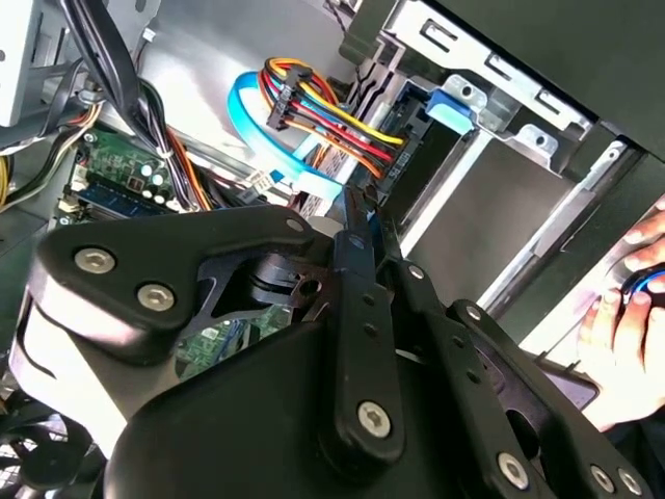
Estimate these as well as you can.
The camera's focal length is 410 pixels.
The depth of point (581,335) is 40.4 cm.
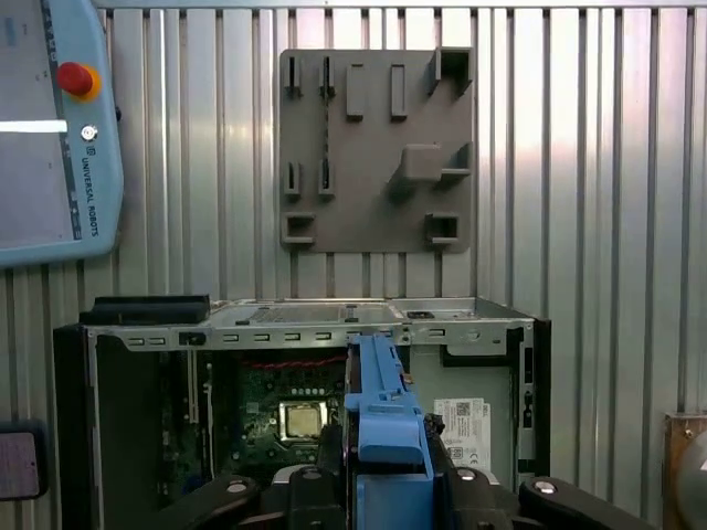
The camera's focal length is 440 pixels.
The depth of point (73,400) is 31.5 cm.
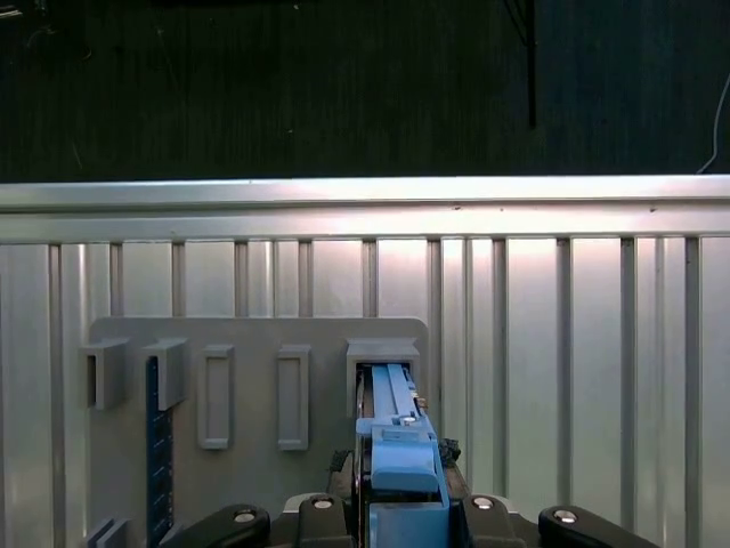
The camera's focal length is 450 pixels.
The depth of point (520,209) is 27.6 cm.
